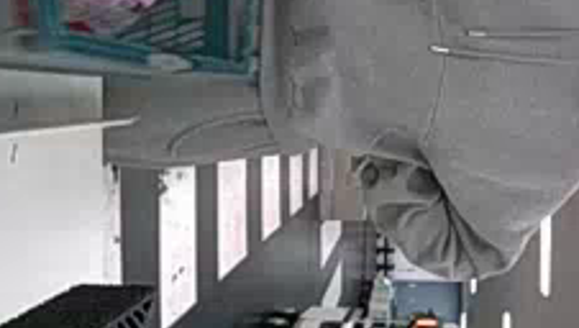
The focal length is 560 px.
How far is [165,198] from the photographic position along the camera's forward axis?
8.459 feet

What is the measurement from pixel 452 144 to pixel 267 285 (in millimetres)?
3808

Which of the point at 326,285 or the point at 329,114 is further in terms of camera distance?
the point at 326,285

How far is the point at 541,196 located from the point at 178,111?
50.1cm

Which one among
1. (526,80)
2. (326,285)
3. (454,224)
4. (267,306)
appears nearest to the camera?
(526,80)

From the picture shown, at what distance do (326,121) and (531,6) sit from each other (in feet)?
0.982

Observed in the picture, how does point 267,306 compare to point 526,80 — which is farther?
point 267,306

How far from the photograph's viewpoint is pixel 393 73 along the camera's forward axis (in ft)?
2.280

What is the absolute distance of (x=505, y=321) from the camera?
826.4cm

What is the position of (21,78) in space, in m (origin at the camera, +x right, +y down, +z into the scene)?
(-0.252, -0.083, 0.564)

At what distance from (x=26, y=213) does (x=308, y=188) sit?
5395mm

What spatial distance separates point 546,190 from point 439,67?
23.2 cm

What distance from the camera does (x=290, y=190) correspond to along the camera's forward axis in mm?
5079

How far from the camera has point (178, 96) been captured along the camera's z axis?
71.8 cm

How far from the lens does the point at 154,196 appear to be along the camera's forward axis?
248.8 cm

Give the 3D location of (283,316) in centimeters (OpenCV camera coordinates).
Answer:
(-3.0, 117.5, 443.9)

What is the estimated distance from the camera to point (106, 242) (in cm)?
213.2

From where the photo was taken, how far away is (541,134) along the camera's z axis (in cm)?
69.2

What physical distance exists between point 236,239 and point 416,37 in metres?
3.010

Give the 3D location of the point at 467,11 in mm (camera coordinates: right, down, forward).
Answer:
(225, -193, 668)

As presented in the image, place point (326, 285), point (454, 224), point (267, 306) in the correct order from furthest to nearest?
point (326, 285) > point (267, 306) > point (454, 224)

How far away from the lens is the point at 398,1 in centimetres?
68.1

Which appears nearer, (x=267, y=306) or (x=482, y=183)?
(x=482, y=183)
